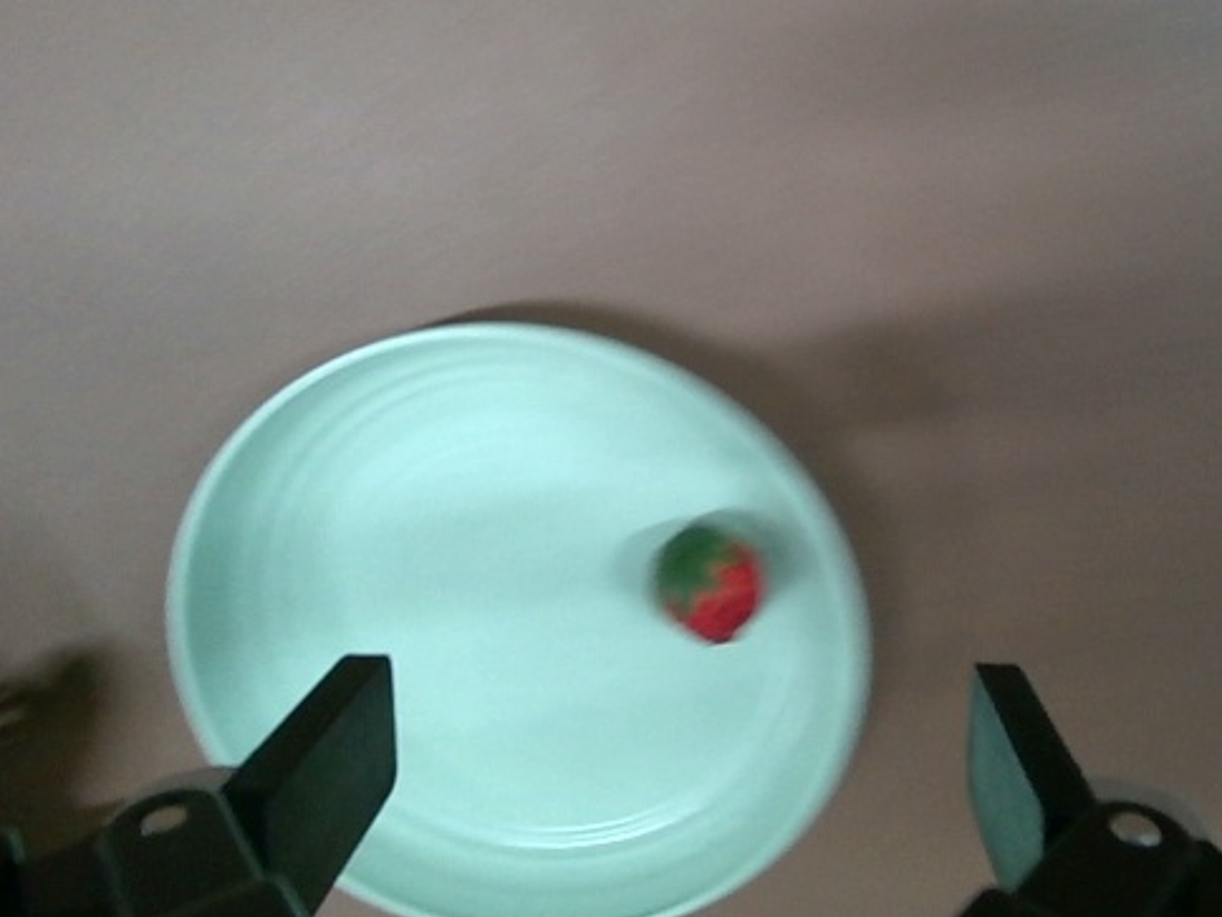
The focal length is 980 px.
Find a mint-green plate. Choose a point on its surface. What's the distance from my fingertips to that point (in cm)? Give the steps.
Where the fingertips would meet: at (683, 719), depth ~ 16.4 cm
Mint-green plate: at (453, 501), depth ~ 28.7 cm
Forward = object depth - fingertip depth = 28.7 - 16.4 = 12.3 cm
Right of the fingertips ~ -7.5 cm
Down from the fingertips ~ -1.8 cm
Distance = sqrt(forward**2 + right**2 + down**2) = sqrt(12.3**2 + (-7.5)**2 + (-1.8)**2) = 14.5 cm
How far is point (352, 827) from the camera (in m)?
0.135
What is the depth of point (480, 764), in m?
0.308
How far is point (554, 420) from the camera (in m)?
0.279
